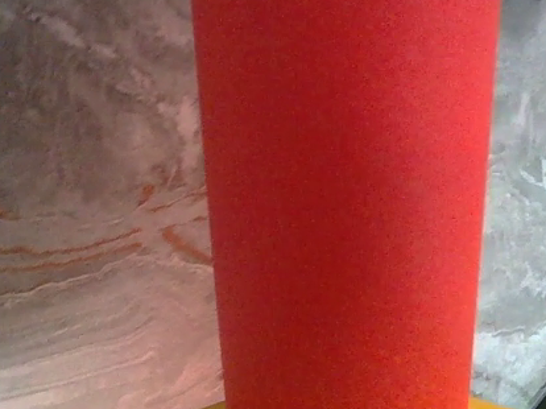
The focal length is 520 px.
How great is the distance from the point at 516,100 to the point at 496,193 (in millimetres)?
47

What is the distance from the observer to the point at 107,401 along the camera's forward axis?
129 millimetres

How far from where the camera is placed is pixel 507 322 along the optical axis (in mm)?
306

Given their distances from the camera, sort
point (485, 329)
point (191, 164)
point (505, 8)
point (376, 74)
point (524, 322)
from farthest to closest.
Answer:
point (524, 322) > point (485, 329) > point (505, 8) > point (191, 164) > point (376, 74)

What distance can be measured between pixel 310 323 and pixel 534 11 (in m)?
0.253

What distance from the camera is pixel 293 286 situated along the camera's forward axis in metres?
0.049

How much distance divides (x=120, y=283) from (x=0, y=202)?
3.2cm

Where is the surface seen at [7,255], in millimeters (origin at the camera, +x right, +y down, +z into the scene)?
(-52, 10, 107)

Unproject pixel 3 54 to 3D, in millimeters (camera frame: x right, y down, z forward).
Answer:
(-48, -27, 100)

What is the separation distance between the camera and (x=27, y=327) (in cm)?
11.3

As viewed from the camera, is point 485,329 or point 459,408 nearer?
point 459,408

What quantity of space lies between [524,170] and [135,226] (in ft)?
0.749

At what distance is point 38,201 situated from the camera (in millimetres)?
109

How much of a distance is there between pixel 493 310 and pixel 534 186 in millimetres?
77

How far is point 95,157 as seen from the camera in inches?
4.53

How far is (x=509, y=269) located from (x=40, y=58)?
27.0cm

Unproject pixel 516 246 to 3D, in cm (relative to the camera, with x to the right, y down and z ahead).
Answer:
(14.3, 2.4, 28.9)

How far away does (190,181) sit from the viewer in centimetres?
13.2

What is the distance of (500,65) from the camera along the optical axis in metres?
0.229

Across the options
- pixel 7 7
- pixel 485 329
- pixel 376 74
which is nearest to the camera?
pixel 376 74

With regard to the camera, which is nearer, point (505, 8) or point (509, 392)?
point (505, 8)

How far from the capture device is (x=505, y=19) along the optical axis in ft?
0.736

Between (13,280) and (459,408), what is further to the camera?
(13,280)
